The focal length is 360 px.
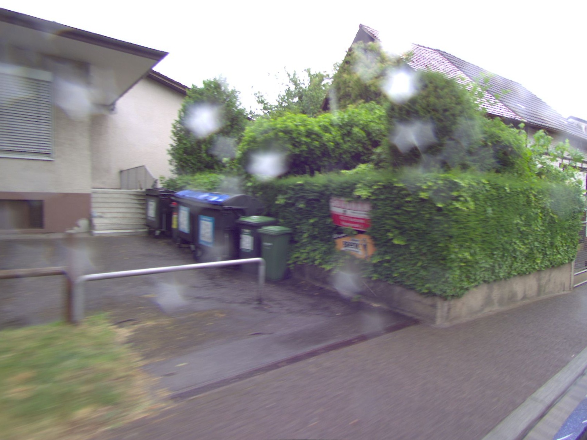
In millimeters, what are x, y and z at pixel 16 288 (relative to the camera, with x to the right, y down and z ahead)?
(-3789, 900, 5131)

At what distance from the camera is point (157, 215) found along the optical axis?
10.2 m

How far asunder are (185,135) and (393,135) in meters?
8.64

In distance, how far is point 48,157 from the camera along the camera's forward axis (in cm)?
1038

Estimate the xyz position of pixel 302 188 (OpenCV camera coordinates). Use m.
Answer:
(0.17, -0.56, 6.70)

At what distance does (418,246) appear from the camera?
4.74m

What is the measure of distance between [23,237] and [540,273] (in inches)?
456

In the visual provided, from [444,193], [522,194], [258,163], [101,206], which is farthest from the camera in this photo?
[101,206]

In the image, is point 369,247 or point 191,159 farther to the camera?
point 191,159

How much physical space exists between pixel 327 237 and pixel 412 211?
1816mm

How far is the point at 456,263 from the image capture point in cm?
446

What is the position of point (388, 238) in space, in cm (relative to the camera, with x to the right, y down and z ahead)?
(135, 25, 509)

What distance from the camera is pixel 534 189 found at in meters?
5.66

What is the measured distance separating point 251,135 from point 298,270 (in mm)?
3392

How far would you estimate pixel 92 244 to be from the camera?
29.2 feet

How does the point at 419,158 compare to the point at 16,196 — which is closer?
the point at 419,158

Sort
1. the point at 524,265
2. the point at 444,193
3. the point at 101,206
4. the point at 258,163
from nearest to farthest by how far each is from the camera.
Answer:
the point at 444,193
the point at 524,265
the point at 258,163
the point at 101,206

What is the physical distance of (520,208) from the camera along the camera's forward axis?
544cm

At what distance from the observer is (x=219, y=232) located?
283 inches

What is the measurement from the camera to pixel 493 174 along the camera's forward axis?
16.2 feet

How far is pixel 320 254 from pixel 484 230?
2.61 meters

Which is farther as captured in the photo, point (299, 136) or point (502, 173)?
point (299, 136)

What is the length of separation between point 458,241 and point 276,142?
4412mm
